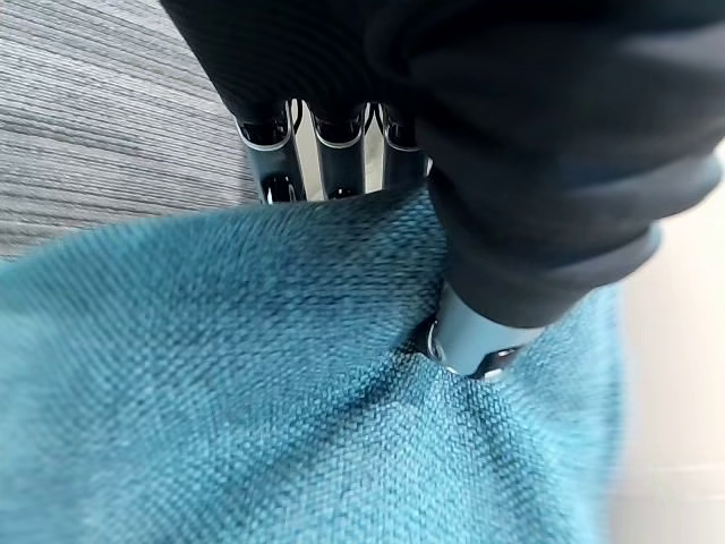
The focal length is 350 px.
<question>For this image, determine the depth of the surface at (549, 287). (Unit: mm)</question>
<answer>80</answer>
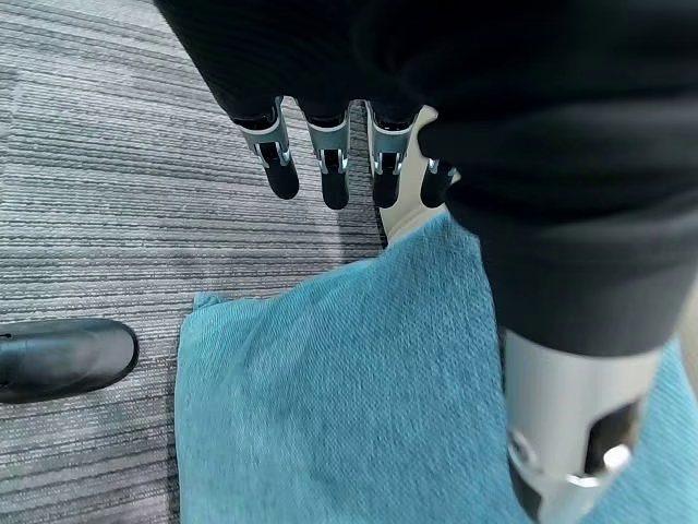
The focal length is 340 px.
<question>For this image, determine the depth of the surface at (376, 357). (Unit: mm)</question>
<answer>152</answer>
